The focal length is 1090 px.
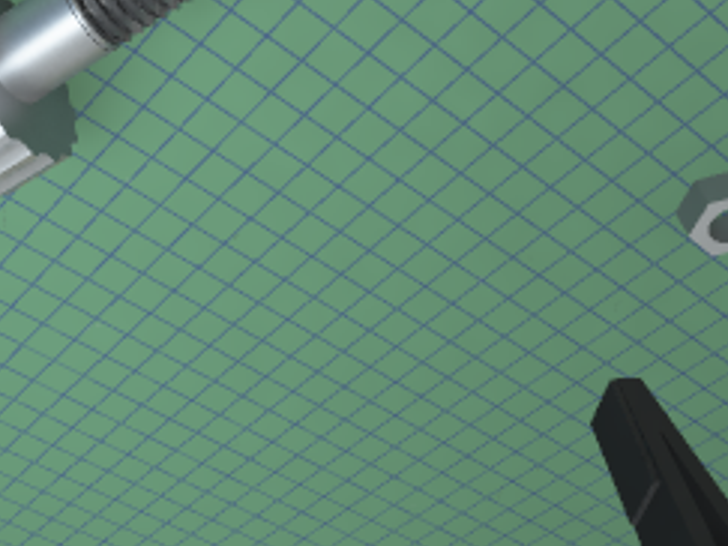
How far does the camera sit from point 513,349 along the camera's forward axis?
34.9cm

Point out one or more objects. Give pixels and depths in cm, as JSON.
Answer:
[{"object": "bolt", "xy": [7, 64], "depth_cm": 21.8}]

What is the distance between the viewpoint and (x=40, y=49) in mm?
217

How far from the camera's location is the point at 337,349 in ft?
1.11

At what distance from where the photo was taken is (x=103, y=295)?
1.016 feet

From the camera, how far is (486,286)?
32.9 centimetres

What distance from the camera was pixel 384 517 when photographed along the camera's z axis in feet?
1.31

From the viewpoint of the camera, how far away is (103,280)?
1.003 feet
